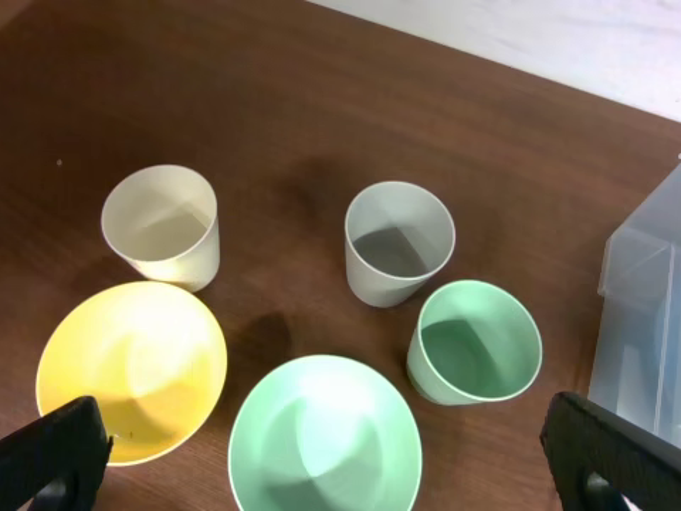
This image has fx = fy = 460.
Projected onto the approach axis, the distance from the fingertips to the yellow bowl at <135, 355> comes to 20.8 cm.
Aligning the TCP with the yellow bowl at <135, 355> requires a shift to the left.
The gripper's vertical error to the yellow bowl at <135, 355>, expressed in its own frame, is 14.8 cm down.
